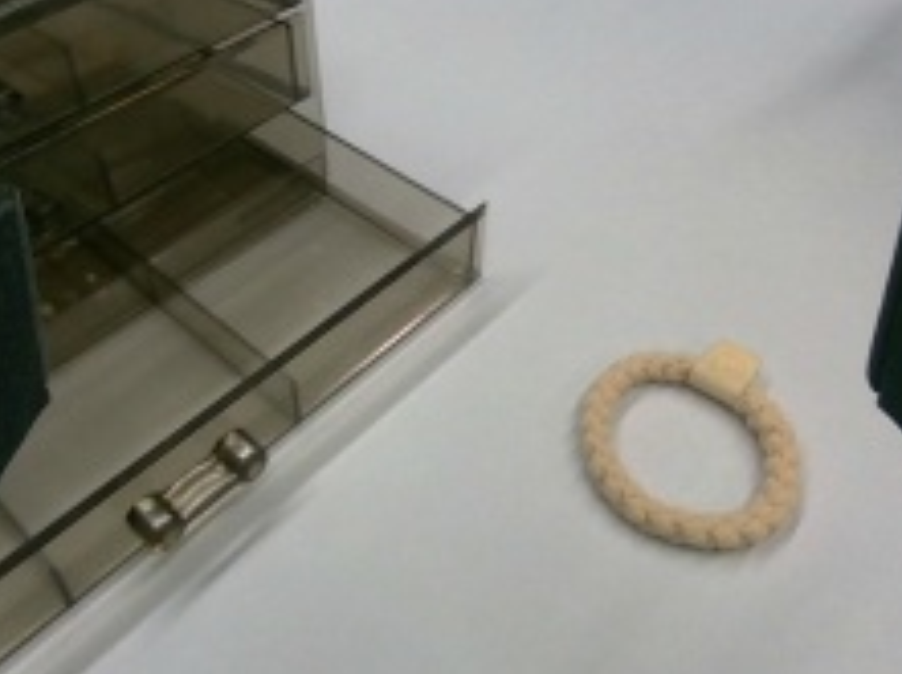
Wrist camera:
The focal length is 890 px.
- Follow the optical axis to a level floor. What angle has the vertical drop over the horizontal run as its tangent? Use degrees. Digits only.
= 47
